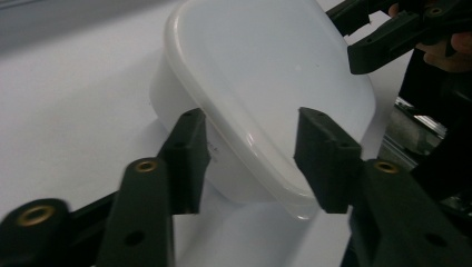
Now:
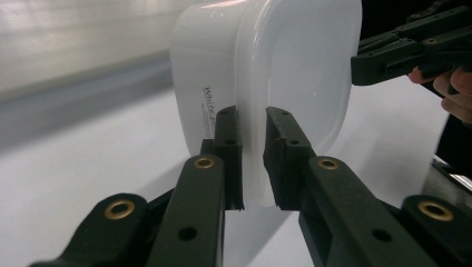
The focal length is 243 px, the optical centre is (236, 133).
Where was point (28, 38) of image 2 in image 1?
out of view
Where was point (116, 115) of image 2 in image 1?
[20, 54]
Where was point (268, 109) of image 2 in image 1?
moved
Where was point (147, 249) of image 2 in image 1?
on the gripper
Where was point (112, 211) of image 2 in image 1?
on the gripper
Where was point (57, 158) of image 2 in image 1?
out of view
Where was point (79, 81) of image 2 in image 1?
out of view
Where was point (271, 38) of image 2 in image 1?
out of view
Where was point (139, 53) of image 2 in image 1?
out of view
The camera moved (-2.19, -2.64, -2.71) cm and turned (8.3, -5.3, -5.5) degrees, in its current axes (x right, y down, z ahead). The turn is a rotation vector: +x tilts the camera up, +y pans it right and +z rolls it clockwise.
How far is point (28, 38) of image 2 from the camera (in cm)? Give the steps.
Same point in image 1: out of view, so can't triangulate
Estimated depth ≈ 21.6 cm
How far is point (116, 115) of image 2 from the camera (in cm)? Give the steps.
Same point in image 1: (20, 54)
Lens distortion: small
Corrected for the turn = (20, 54) rotated by (-8.3, 5.3, 5.5) degrees = (70, 79)
Shift in x = 70 − 116 = -46 px
Pixels from centre = 70 − 236 = -166 px
Depth = (focal length × move right − pixels from centre × move ahead) / shift = (243 × (-2.19) − (-166) × (-2.71)) / (-46) = (-532.17 − 449.86) / (-46) = -982.03 / (-46) = 21.3 cm
